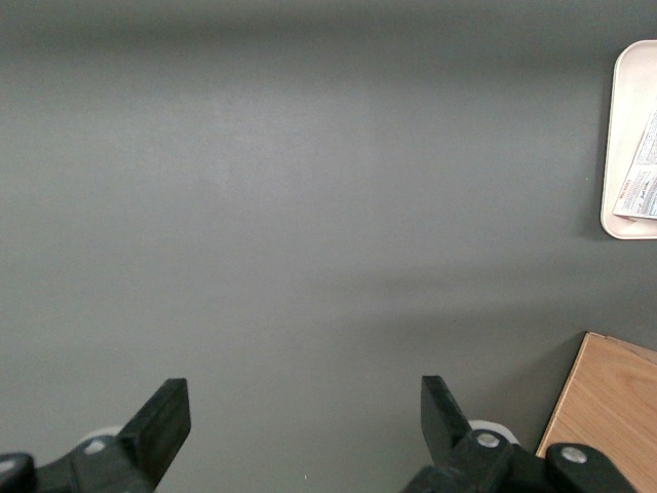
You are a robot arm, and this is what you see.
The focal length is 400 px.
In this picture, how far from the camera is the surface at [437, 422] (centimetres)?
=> approximately 11.6 cm
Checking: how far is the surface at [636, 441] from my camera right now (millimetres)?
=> approximately 458 mm
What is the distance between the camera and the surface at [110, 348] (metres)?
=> approximately 0.596 m
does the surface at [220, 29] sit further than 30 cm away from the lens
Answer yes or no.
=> yes
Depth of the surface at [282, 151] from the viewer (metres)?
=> approximately 0.550 m
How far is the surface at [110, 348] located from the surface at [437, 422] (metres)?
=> approximately 0.609 m
